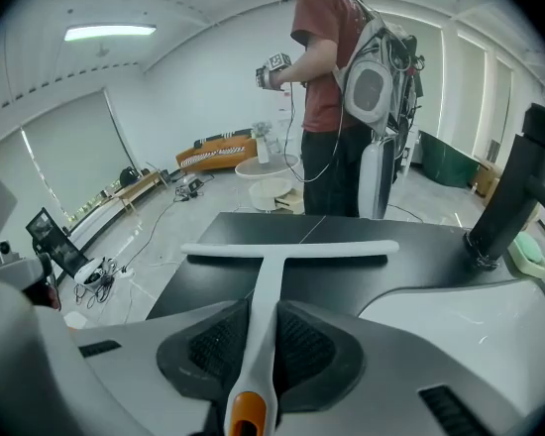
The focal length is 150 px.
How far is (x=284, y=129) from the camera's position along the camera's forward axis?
7.301ft

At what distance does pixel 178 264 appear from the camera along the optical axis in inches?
45.74

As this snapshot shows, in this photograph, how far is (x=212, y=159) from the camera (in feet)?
8.291

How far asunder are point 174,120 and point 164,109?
395 millimetres

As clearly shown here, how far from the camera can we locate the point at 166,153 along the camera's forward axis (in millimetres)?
3138

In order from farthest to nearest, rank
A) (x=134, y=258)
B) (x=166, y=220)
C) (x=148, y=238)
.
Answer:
(x=166, y=220) → (x=148, y=238) → (x=134, y=258)

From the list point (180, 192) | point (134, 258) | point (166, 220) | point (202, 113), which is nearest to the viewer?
point (134, 258)

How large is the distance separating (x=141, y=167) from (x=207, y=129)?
179.4 centimetres

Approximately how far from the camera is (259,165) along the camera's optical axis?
1381 mm

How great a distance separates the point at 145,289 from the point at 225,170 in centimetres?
250.8

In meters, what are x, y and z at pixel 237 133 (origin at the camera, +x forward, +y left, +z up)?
(2.681, 0.670, 1.675)

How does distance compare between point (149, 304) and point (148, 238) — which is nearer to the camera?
point (149, 304)

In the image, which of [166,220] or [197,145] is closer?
[166,220]

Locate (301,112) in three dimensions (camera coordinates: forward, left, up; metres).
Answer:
(2.194, -0.500, 1.748)

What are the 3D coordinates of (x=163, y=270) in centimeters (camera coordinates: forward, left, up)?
(111.7, 99.9, -47.0)

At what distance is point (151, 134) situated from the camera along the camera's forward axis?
2.660m

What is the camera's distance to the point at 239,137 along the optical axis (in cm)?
259.0

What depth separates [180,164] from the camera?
2.788 m

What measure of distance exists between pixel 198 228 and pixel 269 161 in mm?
1042

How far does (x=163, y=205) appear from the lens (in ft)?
7.083

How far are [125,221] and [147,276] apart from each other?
1819mm

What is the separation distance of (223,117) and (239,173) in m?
2.130

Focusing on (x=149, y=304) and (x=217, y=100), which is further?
(x=217, y=100)
